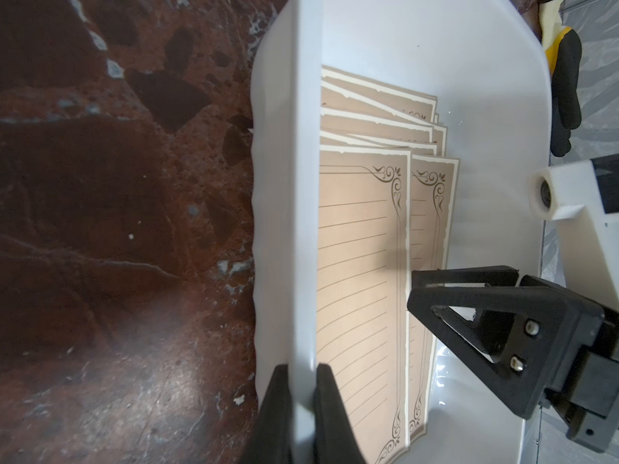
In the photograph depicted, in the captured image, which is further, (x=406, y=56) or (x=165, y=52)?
(x=406, y=56)

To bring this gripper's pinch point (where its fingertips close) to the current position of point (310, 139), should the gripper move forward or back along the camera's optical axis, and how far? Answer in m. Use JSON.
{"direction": "back", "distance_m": 0.020}

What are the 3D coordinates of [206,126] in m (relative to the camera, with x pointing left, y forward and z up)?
(0.049, 0.122, 0.047)

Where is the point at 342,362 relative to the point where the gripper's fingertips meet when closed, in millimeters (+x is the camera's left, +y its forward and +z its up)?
(-25, 83, -33)

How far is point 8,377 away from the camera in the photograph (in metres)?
0.090

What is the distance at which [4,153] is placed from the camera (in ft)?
0.278

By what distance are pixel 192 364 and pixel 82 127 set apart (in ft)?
0.352

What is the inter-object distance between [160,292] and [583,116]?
2.529ft

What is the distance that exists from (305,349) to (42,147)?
11.3cm

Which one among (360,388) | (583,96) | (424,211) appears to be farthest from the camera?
(583,96)

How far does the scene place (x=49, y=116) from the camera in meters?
0.090

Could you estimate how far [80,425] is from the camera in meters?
0.103

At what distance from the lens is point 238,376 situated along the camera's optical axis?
14.4 cm

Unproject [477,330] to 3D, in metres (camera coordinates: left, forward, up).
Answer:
(-0.105, 0.165, -0.058)

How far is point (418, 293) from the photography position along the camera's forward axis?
0.555ft

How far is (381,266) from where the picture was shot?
0.632ft

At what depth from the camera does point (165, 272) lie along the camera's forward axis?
11.7 cm

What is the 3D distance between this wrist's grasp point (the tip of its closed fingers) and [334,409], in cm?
2.5

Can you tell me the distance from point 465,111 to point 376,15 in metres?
0.125

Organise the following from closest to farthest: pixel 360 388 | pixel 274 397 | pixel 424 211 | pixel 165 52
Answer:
pixel 274 397, pixel 165 52, pixel 360 388, pixel 424 211

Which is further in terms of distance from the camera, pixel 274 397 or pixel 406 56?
pixel 406 56

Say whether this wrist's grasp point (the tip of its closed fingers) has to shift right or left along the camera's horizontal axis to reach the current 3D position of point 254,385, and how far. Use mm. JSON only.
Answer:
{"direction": "left", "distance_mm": 30}

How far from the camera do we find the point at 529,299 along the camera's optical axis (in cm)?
14.1

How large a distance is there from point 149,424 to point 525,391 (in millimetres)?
189

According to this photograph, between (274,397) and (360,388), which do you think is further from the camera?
(360,388)

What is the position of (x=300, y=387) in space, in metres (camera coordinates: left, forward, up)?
(0.003, 0.078, -0.044)

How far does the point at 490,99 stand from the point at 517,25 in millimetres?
59
